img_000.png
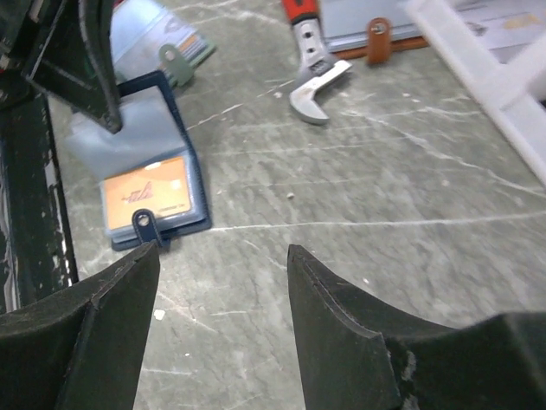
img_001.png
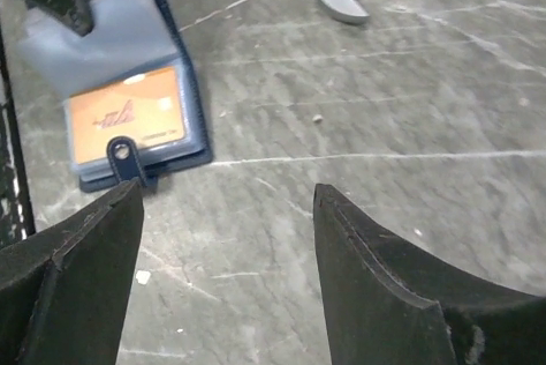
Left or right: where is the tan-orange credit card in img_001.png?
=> left
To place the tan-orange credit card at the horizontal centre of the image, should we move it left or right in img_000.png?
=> right
